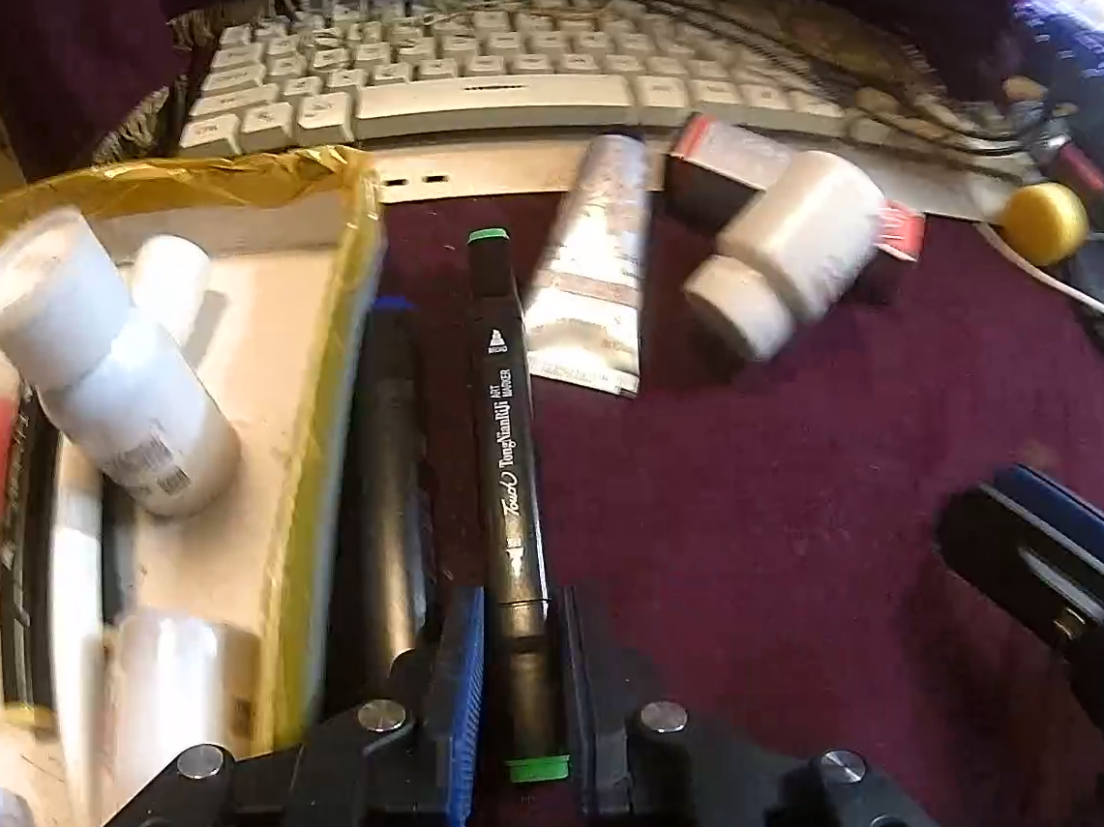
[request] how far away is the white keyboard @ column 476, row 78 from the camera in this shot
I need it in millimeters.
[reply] 197
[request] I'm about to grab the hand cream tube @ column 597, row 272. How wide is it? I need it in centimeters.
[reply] 3.1
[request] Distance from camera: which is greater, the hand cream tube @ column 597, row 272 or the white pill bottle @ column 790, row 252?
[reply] hand cream tube
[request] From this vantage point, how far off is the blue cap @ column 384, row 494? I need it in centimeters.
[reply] 13.1
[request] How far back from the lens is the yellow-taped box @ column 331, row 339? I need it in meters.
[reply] 0.122
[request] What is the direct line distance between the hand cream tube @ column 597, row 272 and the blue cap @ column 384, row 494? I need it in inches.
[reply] 3.6
